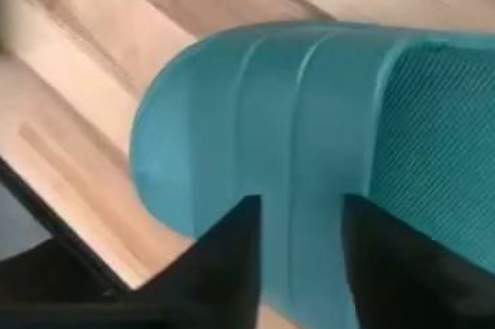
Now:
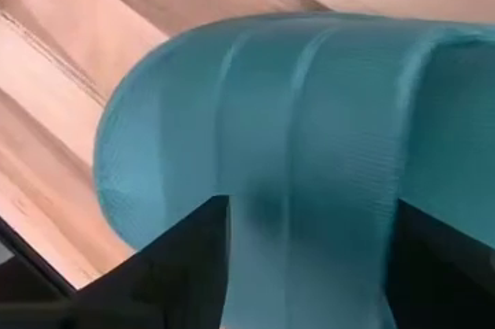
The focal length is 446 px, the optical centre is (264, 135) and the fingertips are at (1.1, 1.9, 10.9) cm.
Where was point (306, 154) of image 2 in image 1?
[304, 145]
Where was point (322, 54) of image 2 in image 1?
[318, 55]
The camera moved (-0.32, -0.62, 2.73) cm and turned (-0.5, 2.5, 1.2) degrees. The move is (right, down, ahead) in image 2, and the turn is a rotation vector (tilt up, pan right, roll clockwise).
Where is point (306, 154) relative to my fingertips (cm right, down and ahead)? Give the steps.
Match in image 1: (304, 145)
Lens distortion: small
With the camera's turn undone = (304, 145) rotated by (0.5, -2.5, -1.2) degrees = (285, 140)
Disparity in x = 285 - 306 = -21 px
Pixels from centre = 285 - 264 = 21 px
Depth = (focal length * move right - pixels from centre * move ahead) / disparity = (446 * (-0.32) - 21 * 2.73) / (-21) = (-142.72 - 57.33) / (-21) = -200.05 / (-21) = 9.5 cm
Right of the camera = (x - centre x) * depth / focal length = (306 - 264) * 9.5 / 446 = 0.9 cm
Down from the camera = (y - centre y) * depth / focal length = (154 - 135) * 9.5 / 446 = 0.4 cm
From the fingertips = (right, down, depth) - fingertips = (0.9, 0.4, 9.5) - (1.1, 1.9, 10.9) = (-0.2, -1.5, -1.4) cm
Between the fingers? no
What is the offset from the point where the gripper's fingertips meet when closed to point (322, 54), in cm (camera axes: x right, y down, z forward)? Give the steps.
Match in image 1: (318, 55)
Lens distortion: small
With the camera's turn undone = (318, 55) rotated by (0.5, -2.5, -1.2) degrees = (297, 50)
Disparity in x = 297 - 322 = -25 px
Pixels from centre = 297 - 264 = 33 px
Depth = (focal length * move right - pixels from centre * move ahead) / disparity = (446 * (-0.32) - 33 * 2.73) / (-25) = (-142.72 - 90.09) / (-25) = -232.81 / (-25) = 9.3 cm
Right of the camera = (x - centre x) * depth / focal length = (322 - 264) * 9.3 / 446 = 1.2 cm
Down from the camera = (y - centre y) * depth / focal length = (54 - 135) * 9.3 / 446 = -1.7 cm
From the fingertips = (right, down, depth) - fingertips = (1.2, -1.7, 9.3) - (1.1, 1.9, 10.9) = (0.1, -3.6, -1.6) cm
Between the fingers? no
